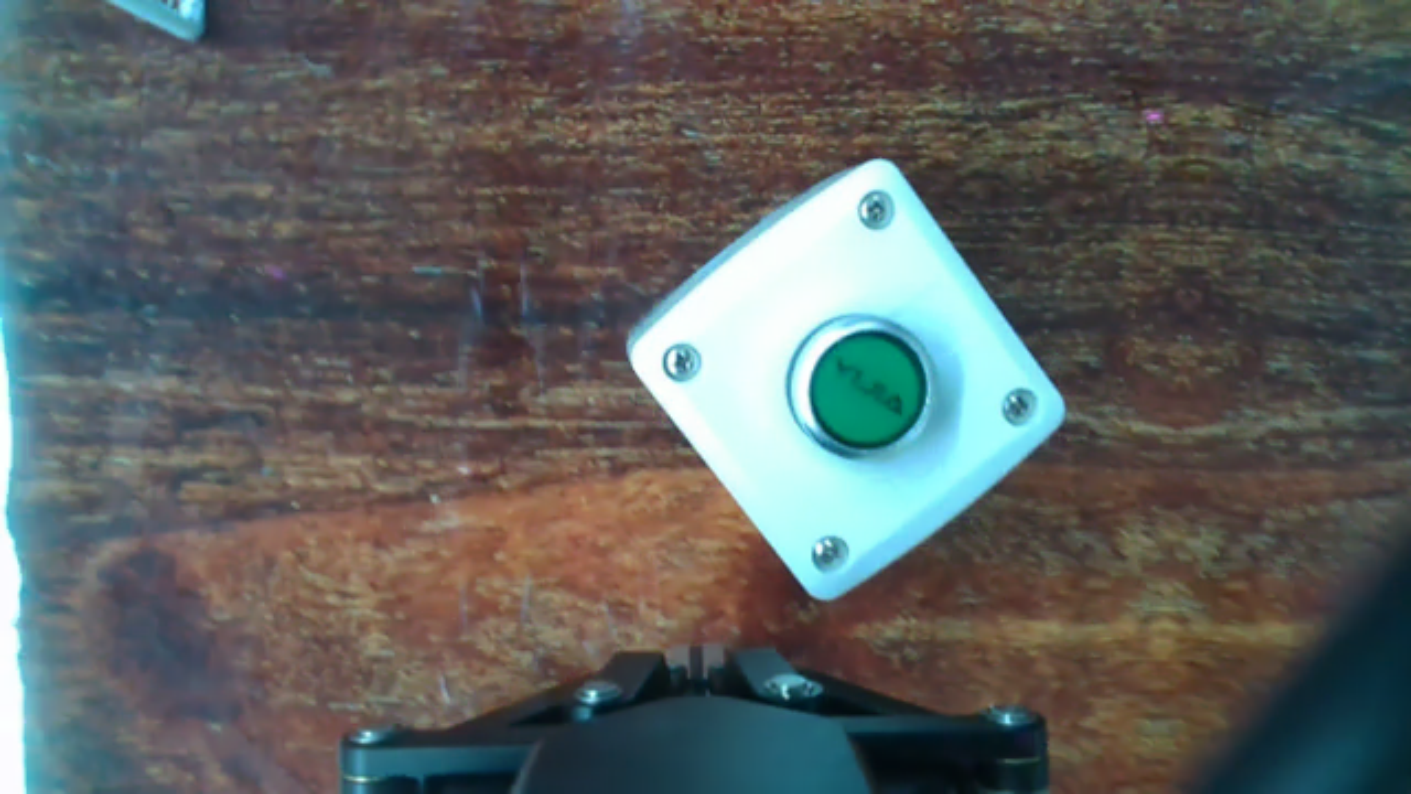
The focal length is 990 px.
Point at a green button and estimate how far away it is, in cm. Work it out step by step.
Position in the image: (869, 373)
Endpoints: (814, 417), (920, 364)
Span in the image = √((920 - 814)² + (417 - 364)²) = 119 px
True span ≈ 2.4 cm
Distance = focal length · true span / span in the image = 990 · 2.4 / 119 = 20.0 cm
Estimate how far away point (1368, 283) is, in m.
0.296
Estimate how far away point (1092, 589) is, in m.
0.297
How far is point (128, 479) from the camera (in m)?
0.270
